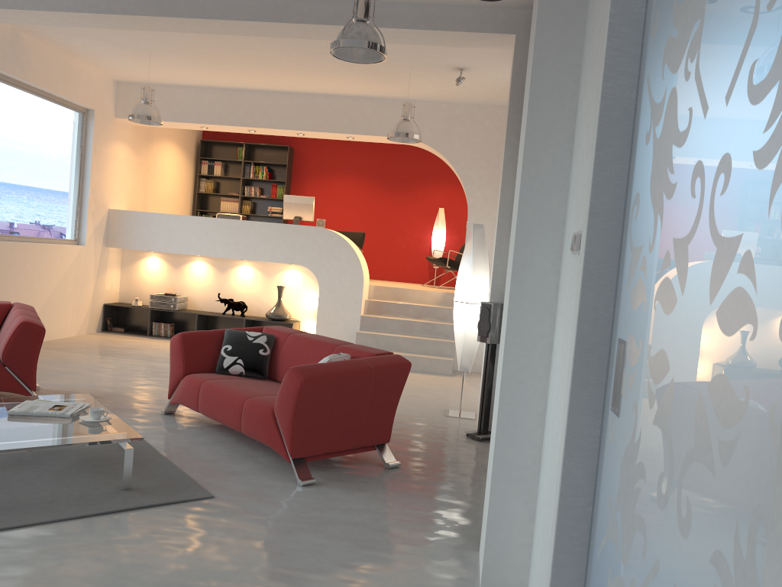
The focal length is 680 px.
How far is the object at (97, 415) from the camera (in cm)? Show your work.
Opposite edges: (80, 418), (111, 417)
Physical span ≈ 18.4 cm
Span in the image = √((111 − 80)² + (418 − 417)²) = 31 px
Depth = focal length × physical span / span in the image = 680 × 18.4 / 31 = 403.6 cm
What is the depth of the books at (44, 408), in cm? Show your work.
Opposite edges: (8, 413), (90, 404)
Physical span ≈ 49.5 cm
Span in the image = √((90 − 8)² + (413 − 404)²) = 82 px
Depth = focal length × physical span / span in the image = 680 × 49.5 / 82 = 410.5 cm
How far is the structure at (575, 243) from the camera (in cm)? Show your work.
Opposite edges: (578, 231), (574, 253)
Physical span ≈ 8.2 cm
Span in the image = √((578 − 574)² + (253 − 231)²) = 22 px
Depth = focal length × physical span / span in the image = 680 × 8.2 / 22 = 253.5 cm
